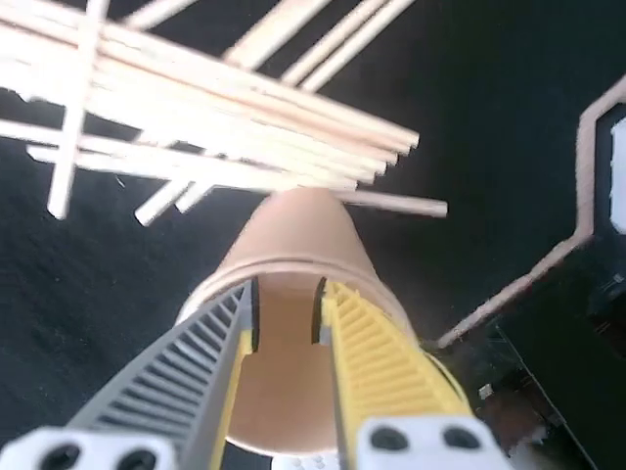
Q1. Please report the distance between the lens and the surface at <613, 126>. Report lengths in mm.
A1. roughly 210 mm

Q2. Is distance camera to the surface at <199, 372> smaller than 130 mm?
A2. yes

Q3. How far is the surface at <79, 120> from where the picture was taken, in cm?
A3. roughly 20.7 cm

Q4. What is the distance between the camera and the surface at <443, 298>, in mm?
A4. roughly 244 mm

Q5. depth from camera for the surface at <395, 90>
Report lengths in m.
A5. roughly 0.203 m

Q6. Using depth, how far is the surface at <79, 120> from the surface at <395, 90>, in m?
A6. roughly 0.147 m

